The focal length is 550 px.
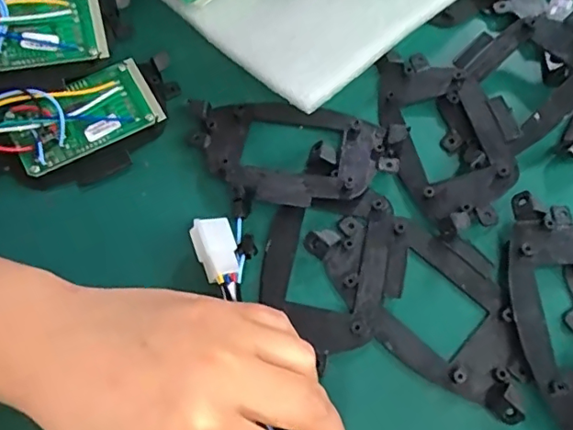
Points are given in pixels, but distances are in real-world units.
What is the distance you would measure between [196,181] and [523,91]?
0.206 meters

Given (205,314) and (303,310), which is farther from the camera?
(303,310)

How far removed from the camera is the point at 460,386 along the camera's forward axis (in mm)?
263

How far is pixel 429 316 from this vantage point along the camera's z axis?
277 mm

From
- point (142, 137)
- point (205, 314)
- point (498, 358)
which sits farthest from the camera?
point (142, 137)

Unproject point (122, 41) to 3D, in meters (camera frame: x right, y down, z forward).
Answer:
(-0.099, -0.105, 0.335)

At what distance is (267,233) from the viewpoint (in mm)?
294

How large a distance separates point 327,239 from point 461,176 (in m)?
0.084

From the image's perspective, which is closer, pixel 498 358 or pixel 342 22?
pixel 498 358

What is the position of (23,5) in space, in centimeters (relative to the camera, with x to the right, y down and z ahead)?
(-15.9, -12.7, 33.4)

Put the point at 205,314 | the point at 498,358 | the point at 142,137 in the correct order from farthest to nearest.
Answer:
the point at 142,137 > the point at 498,358 > the point at 205,314

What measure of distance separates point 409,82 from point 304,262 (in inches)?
5.18

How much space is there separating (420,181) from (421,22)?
10.1cm

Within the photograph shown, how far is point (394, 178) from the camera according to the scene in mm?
307

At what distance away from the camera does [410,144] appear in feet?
1.028

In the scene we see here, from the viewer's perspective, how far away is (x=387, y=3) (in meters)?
0.334

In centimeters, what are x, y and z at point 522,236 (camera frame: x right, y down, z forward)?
(12.4, 1.1, 29.0)

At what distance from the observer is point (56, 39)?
32.6cm

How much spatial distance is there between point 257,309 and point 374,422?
0.080 meters

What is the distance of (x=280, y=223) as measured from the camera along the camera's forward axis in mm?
297

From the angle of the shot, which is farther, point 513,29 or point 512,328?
point 513,29

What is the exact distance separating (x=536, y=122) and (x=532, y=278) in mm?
95

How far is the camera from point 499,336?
10.74 inches
